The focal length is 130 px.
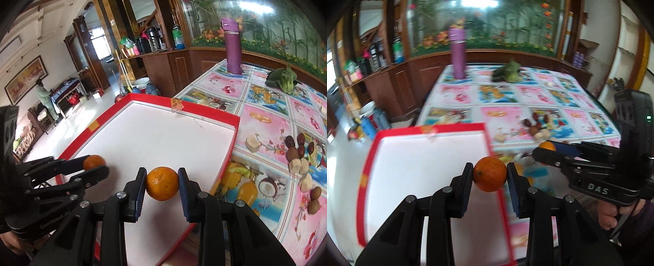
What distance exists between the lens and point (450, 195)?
73mm

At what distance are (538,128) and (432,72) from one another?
1.309 metres

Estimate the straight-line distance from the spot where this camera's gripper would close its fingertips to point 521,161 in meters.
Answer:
0.131

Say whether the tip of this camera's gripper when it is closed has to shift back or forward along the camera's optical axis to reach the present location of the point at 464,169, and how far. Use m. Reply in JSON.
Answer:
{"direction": "back", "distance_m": 0.025}

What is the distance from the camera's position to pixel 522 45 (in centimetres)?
113.3

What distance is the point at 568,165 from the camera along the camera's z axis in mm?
107

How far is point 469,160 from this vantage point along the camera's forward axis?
0.748 feet

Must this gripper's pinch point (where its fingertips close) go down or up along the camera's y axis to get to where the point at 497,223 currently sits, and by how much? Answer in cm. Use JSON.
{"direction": "down", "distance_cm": 9.8}

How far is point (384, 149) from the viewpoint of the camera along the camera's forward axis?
0.210 meters

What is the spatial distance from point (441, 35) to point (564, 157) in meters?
1.400

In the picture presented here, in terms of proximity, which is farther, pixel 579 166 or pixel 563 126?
pixel 563 126

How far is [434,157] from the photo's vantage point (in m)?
0.223

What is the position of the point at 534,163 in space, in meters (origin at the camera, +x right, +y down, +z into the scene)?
(0.092, 0.057, 0.241)

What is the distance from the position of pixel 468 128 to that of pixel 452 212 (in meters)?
0.207

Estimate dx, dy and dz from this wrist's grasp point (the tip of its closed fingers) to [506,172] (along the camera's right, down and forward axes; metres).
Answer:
(0.016, -0.001, -0.019)

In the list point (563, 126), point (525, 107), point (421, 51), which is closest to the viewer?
point (563, 126)

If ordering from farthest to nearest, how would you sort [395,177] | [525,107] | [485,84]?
1. [485,84]
2. [525,107]
3. [395,177]

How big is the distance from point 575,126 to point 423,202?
0.415 m

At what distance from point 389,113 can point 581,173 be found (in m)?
1.778

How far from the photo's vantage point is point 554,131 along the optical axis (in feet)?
1.004

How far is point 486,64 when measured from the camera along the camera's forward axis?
628mm

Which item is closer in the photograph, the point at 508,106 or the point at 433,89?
the point at 508,106

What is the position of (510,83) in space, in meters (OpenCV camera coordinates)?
(0.085, -0.208, 0.478)

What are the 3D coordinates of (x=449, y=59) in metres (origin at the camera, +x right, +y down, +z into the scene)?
(-0.413, -0.773, 1.080)

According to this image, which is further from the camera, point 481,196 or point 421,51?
point 421,51

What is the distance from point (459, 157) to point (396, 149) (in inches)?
5.74

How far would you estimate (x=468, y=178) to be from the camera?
9.7cm
